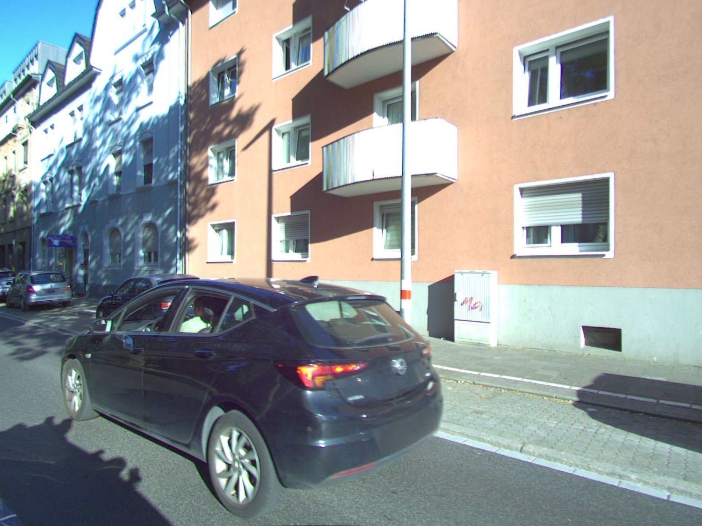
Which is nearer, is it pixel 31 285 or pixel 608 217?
pixel 608 217

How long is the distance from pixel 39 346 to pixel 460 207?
922 cm

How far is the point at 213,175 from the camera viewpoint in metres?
15.3

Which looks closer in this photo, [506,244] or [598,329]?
[598,329]

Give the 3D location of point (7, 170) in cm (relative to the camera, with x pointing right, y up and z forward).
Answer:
(-2777, 726, 3339)

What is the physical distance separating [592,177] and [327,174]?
539 centimetres

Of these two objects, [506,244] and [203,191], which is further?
[203,191]

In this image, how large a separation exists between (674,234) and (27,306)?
1943cm

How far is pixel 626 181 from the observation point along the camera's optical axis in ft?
25.0

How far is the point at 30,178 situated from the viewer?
2824cm

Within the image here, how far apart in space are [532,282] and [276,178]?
7692 mm

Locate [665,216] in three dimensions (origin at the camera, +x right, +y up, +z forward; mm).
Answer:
(4925, 712, 7275)

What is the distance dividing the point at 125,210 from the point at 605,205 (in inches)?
734

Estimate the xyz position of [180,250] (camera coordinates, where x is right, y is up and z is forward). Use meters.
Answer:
(-6.51, 0.48, 16.33)

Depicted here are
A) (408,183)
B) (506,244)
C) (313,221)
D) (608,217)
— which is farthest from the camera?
(313,221)

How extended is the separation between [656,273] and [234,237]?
36.1 ft

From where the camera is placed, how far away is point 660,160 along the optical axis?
7.35 metres

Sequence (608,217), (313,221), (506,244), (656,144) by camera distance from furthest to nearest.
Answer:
(313,221), (506,244), (608,217), (656,144)

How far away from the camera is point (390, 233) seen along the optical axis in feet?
36.1

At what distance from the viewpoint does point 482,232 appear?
29.7 ft

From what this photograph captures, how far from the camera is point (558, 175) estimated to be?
324 inches

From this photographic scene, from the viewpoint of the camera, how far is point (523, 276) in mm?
8582

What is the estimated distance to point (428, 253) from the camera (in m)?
9.81
